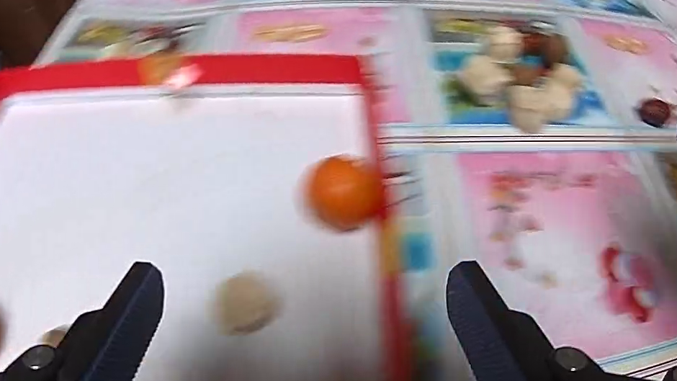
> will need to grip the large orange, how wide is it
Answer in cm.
approx. 3.7 centimeters
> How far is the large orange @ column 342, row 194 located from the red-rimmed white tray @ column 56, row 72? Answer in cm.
approx. 21.1 centimeters
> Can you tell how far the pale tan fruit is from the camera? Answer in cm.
approx. 17.1 centimeters
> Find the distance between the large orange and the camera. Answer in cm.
approx. 19.2 centimeters
